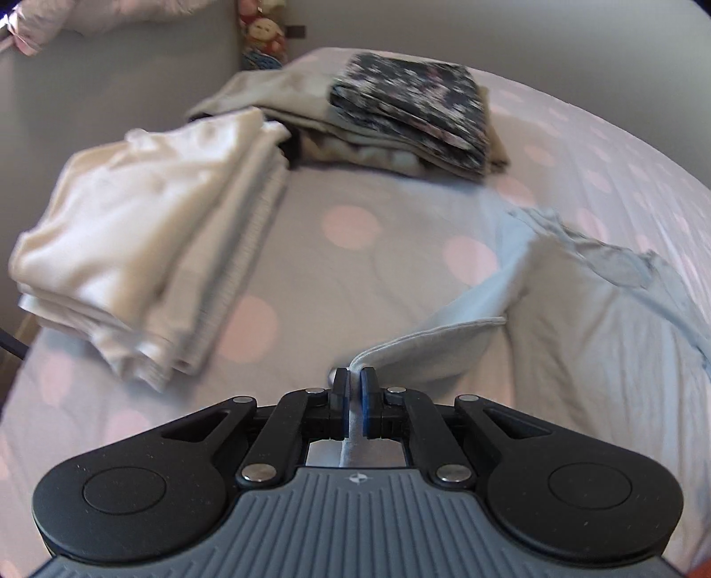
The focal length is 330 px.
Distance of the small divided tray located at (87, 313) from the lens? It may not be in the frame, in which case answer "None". None
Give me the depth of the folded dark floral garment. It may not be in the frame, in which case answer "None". 36.4 cm
